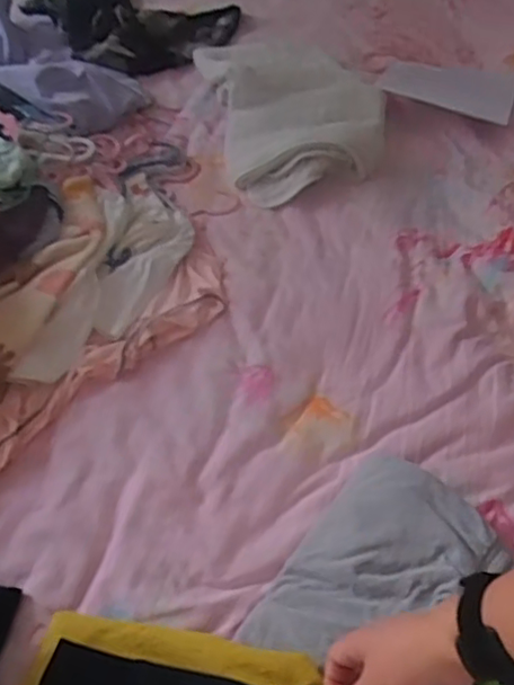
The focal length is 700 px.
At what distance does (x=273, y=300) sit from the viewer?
870mm

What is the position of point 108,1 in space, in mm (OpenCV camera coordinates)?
(-218, -503, 1113)

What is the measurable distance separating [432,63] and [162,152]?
1.653ft

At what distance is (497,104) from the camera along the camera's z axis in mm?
1128

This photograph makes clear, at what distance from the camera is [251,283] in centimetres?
89.8

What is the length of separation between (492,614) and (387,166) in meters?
0.74

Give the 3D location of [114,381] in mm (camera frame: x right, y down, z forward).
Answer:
(-156, 44, 780)

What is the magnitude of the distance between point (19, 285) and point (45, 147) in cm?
23.8

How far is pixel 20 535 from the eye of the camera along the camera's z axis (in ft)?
2.18

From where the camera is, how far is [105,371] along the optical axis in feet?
2.56

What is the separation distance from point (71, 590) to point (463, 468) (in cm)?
40.2

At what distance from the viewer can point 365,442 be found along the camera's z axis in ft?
2.43

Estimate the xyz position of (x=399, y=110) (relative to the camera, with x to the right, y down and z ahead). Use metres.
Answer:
(0.213, -0.341, 1.062)

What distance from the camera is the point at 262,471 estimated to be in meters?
0.73

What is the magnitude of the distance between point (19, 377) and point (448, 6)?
96.9 cm

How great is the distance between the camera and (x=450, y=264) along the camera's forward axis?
3.000ft

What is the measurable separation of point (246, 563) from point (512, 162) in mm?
741

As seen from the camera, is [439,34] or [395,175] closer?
[395,175]

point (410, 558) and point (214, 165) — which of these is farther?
point (214, 165)

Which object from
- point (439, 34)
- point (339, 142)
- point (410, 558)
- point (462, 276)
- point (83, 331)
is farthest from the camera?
point (439, 34)

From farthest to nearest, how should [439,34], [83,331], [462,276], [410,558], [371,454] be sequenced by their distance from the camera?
[439,34] > [462,276] > [83,331] > [371,454] > [410,558]

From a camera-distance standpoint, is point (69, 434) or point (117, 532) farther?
point (69, 434)

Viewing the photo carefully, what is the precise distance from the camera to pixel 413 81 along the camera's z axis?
112.8cm
